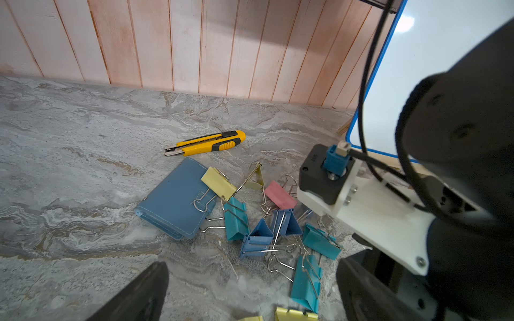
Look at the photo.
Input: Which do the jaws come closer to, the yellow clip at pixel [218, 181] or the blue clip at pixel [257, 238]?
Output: the blue clip
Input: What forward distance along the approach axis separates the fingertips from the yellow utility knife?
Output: about 24 centimeters
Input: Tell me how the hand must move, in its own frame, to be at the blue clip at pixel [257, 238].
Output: 1 centimeter right, 7 centimeters down, 8 centimeters forward
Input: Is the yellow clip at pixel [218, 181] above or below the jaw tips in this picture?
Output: above
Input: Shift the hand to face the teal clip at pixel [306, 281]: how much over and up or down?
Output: 6 centimeters right, 13 centimeters down
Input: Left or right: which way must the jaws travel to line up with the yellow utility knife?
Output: left
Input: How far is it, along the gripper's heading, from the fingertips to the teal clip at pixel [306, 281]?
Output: about 7 centimeters
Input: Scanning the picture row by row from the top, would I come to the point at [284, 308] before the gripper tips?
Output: no
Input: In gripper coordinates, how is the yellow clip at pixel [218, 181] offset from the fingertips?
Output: 5 centimeters left, 5 centimeters down, 16 centimeters forward
